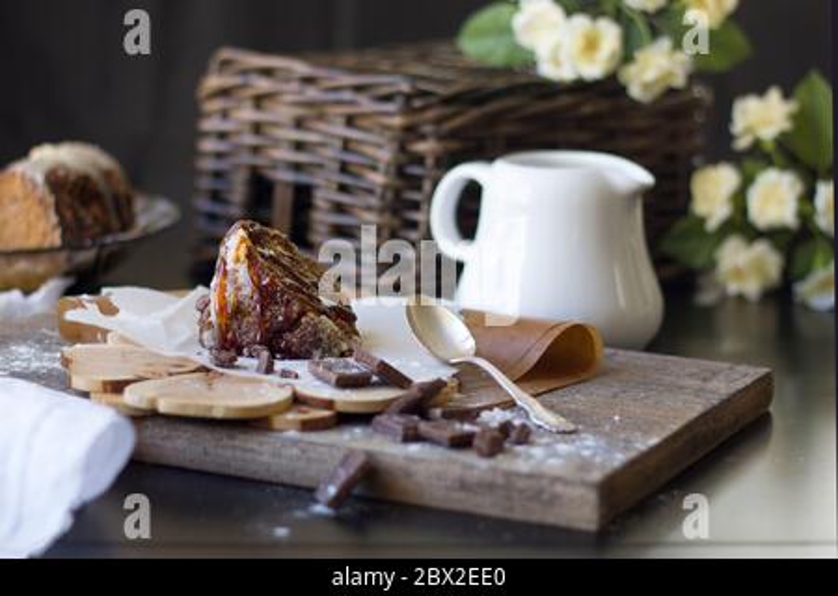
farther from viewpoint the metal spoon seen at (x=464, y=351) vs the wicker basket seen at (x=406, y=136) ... wicker basket
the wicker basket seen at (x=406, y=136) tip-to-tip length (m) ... 0.37
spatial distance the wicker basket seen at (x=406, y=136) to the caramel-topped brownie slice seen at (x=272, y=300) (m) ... 0.32
